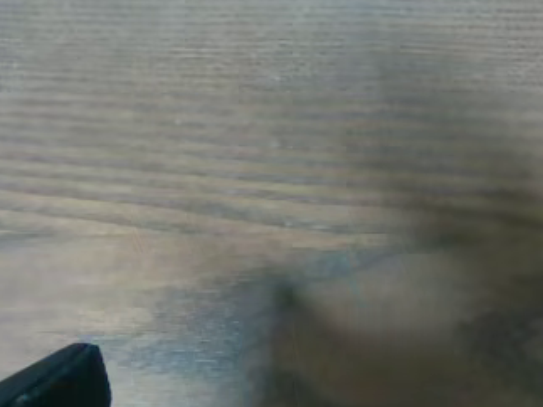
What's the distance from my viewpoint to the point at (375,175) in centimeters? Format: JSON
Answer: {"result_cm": 19.4}
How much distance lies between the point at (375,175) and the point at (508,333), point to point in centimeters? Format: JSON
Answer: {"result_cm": 6.9}
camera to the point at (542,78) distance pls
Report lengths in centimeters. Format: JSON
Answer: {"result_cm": 19.7}
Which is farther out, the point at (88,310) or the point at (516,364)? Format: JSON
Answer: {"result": "point at (88,310)"}
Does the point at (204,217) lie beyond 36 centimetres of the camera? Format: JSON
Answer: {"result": false}
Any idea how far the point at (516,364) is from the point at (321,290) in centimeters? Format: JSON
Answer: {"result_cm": 6.5}
